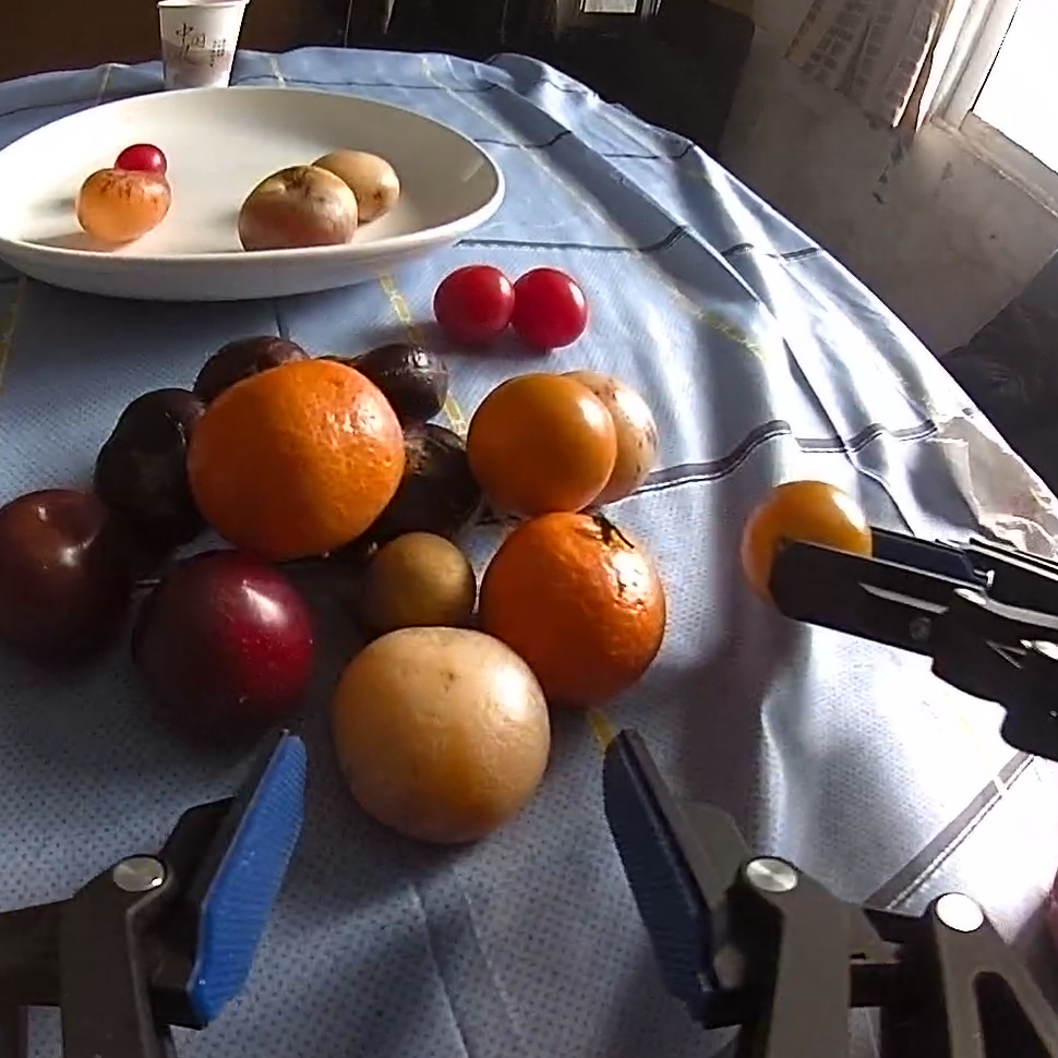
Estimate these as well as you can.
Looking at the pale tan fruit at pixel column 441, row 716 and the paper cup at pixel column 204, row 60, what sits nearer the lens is the pale tan fruit.
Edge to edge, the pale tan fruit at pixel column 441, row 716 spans 0.04 metres.
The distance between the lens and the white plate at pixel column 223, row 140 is 0.31 metres.
